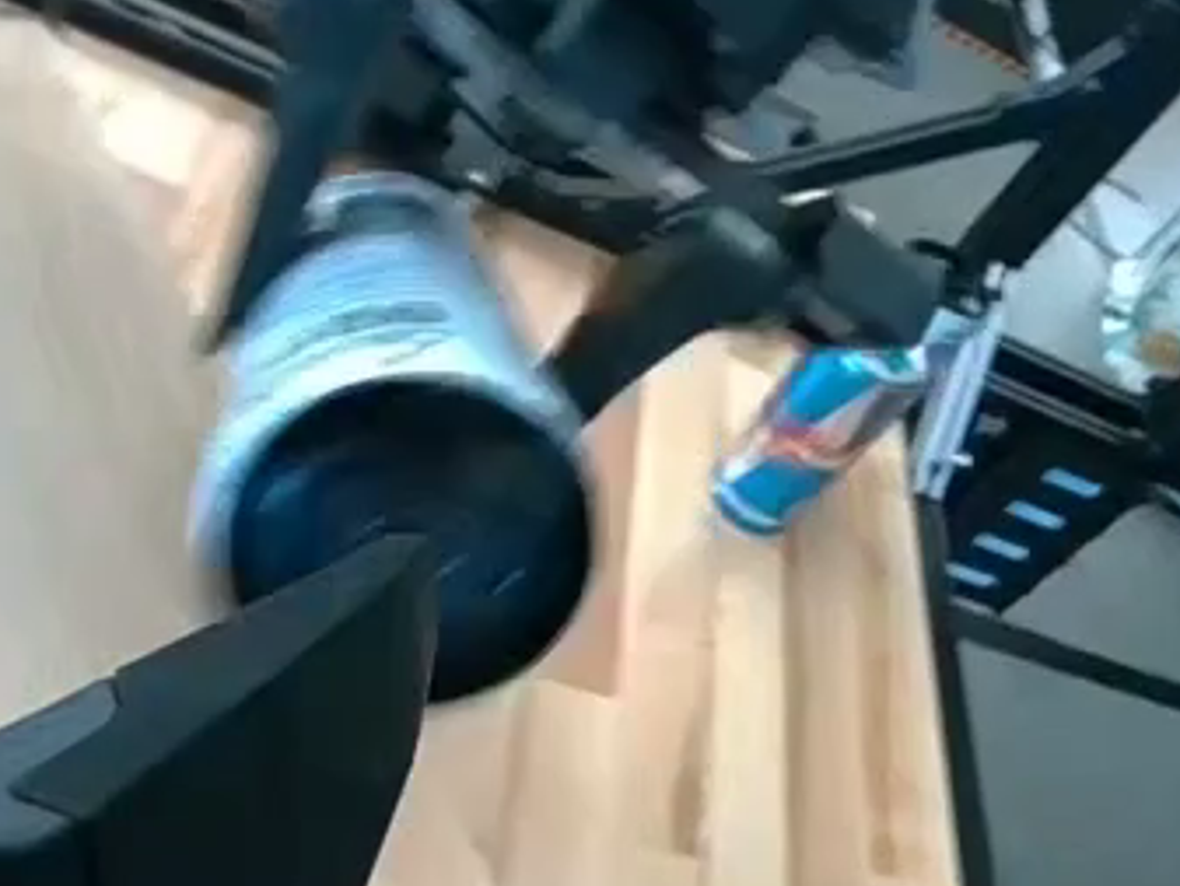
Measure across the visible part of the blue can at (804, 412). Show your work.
Real span ≈ 5.6 cm
Edge pixels: (777, 385), (854, 461)
Apparent span = √((854 - 777)² + (461 - 385)²) = 108 px
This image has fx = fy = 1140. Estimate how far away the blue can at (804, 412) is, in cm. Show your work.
Distance = focal length × real span / apparent span = 1140 × 5.6 / 108 = 59.1 cm
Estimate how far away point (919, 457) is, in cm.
73.4
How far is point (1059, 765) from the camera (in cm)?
181.5
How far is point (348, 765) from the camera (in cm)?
8.8
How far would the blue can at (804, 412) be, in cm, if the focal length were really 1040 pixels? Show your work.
Distance = focal length × real span / apparent span = 1040 × 5.6 / 108 = 53.9 cm
